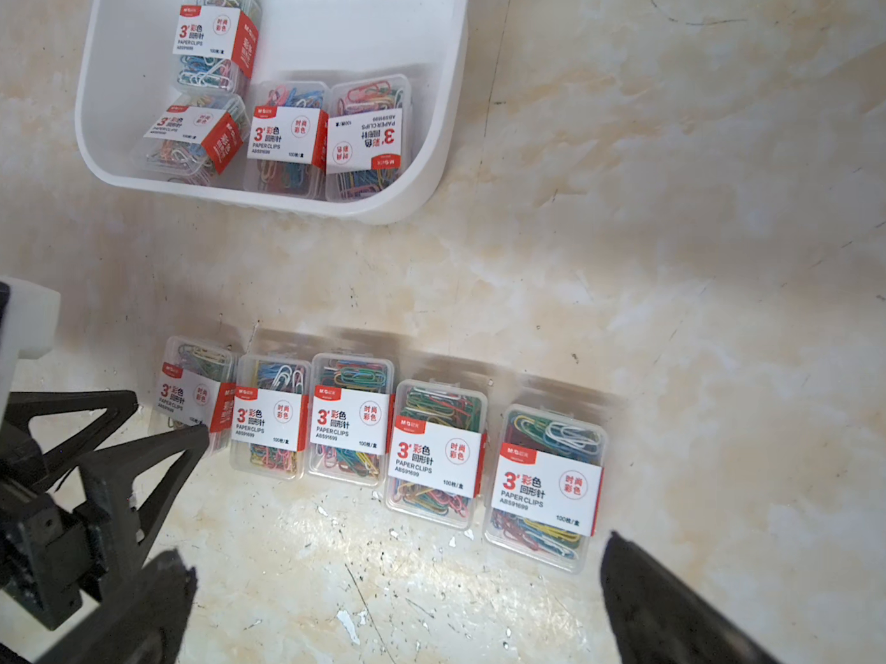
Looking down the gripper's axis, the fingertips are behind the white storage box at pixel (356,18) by 11.3 in.
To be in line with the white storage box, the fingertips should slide 1.2 in to the left.
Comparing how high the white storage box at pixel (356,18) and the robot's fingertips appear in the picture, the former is higher.
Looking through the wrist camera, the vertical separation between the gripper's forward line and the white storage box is 5.3 in up.
